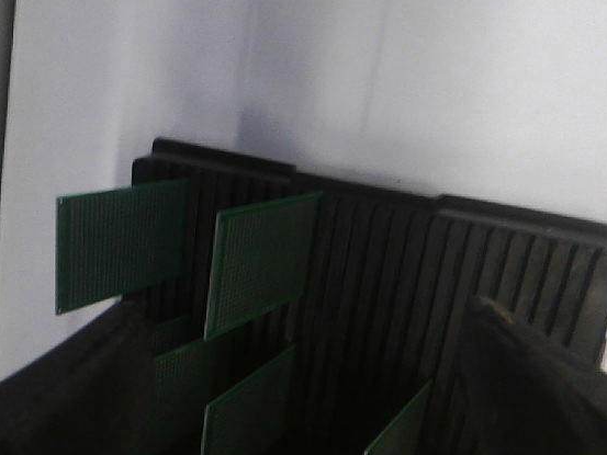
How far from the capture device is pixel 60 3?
0.338m

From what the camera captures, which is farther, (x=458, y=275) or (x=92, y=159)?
(x=92, y=159)

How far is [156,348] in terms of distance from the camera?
299 millimetres

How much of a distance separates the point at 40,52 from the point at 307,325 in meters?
0.246

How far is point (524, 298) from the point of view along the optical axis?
0.263 meters

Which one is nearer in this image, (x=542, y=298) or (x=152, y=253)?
(x=542, y=298)

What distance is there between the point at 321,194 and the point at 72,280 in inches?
5.01

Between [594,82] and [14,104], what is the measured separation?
13.70 inches

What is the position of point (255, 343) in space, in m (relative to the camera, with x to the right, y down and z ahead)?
(-0.028, 0.066, 0.310)

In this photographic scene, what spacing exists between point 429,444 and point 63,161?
283mm

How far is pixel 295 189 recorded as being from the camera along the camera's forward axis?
0.285 metres

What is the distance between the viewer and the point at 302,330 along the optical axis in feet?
0.982

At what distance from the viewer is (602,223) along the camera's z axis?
279 millimetres

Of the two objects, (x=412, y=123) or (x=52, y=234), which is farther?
(x=52, y=234)

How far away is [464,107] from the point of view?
0.947ft

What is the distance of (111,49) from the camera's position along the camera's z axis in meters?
0.335

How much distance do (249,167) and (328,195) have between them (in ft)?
0.197

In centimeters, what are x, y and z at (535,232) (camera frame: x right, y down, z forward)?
(11.0, 0.3, 25.8)

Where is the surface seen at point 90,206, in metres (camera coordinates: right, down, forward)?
(-0.099, -0.010, 0.250)

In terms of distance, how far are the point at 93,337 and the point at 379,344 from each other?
0.212 metres

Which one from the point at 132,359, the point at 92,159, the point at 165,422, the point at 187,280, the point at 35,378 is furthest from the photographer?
the point at 92,159

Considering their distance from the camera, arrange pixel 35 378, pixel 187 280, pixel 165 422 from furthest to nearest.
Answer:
pixel 187 280 → pixel 165 422 → pixel 35 378

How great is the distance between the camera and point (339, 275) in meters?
0.288
